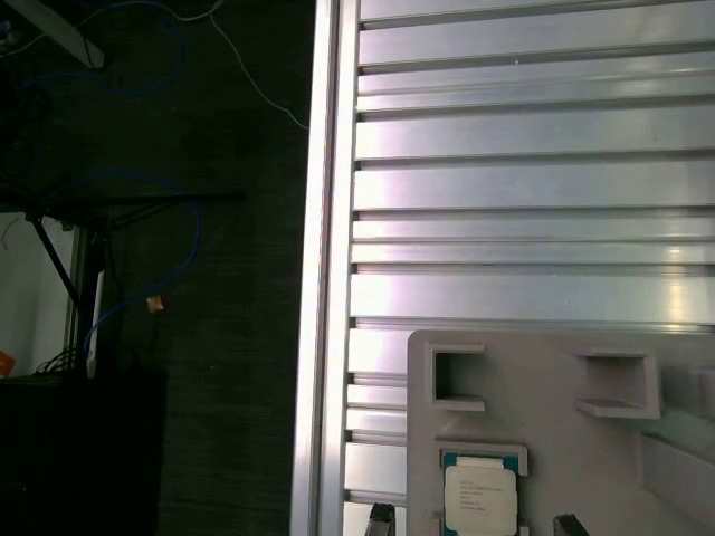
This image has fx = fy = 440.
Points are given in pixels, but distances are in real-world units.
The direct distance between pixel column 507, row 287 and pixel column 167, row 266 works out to 42.7 inches.
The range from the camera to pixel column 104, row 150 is 49.7 inches.
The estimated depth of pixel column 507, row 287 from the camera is 12.2 inches.
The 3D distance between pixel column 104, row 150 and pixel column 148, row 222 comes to 10.8 inches.
